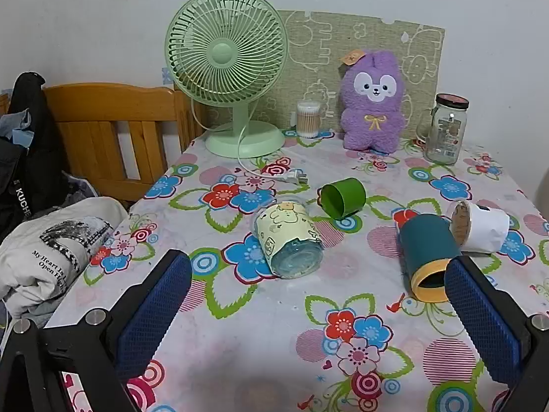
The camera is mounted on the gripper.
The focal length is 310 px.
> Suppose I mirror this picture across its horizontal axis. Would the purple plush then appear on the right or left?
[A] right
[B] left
[A] right
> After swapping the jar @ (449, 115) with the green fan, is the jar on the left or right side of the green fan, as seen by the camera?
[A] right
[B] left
[B] left
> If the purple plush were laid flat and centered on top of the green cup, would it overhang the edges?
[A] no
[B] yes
[B] yes
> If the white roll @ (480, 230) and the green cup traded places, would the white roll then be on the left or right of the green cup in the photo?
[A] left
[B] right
[A] left
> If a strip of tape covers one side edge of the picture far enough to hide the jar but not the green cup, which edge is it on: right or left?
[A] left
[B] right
[B] right
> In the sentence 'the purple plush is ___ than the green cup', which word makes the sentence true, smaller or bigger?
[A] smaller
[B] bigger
[B] bigger
